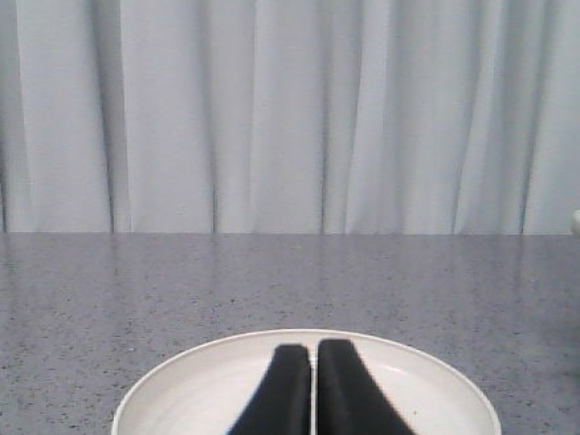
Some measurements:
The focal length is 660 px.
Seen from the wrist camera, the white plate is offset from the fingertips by 2.8 inches to the left.
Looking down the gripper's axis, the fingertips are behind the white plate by 8.1 inches.
